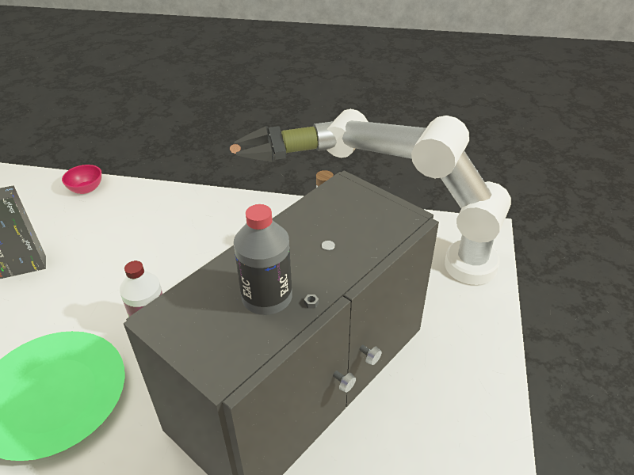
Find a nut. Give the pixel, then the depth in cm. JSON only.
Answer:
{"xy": [311, 298], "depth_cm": 73.5}

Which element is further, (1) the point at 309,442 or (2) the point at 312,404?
(1) the point at 309,442

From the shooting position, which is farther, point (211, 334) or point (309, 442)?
point (309, 442)

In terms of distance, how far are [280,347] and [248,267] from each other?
104mm

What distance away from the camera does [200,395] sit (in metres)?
0.646

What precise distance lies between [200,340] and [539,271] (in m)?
1.637

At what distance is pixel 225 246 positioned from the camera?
47.11 inches

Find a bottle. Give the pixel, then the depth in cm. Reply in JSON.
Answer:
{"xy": [263, 262], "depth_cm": 65.8}

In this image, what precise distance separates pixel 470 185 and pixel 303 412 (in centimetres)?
49.0

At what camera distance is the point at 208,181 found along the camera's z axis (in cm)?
245.2

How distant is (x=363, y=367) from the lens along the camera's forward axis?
88.5cm

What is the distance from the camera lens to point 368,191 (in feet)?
2.978

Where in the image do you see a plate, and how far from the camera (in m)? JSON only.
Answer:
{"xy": [56, 393], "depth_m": 0.932}

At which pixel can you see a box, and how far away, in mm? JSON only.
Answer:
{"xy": [17, 237], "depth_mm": 1085}

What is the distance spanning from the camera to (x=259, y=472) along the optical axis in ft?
2.490

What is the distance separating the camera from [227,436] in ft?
2.215

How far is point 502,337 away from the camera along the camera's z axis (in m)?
1.013

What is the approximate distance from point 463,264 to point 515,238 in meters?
1.164

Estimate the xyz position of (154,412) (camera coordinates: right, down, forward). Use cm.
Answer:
(-26.0, 27.9, 90.9)

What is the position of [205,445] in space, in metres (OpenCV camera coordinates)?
(-0.146, 0.273, 0.749)

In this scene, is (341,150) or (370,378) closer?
(370,378)
